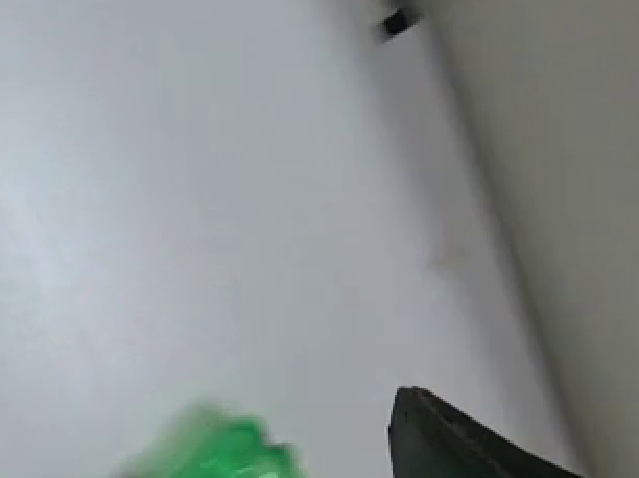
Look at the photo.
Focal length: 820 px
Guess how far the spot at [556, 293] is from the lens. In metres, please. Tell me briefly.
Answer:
From the viewpoint of this photo, the spot at [556, 293] is 0.625 m away.
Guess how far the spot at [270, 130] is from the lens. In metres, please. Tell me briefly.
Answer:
From the viewpoint of this photo, the spot at [270, 130] is 0.504 m away.
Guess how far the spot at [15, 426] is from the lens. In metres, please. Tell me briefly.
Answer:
From the viewpoint of this photo, the spot at [15, 426] is 0.411 m away.
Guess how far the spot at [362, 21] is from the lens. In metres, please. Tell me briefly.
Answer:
From the viewpoint of this photo, the spot at [362, 21] is 0.543 m away.
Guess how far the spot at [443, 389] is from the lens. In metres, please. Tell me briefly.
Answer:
From the viewpoint of this photo, the spot at [443, 389] is 0.589 m away.
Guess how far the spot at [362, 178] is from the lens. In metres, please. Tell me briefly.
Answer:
From the viewpoint of this photo, the spot at [362, 178] is 0.545 m away.
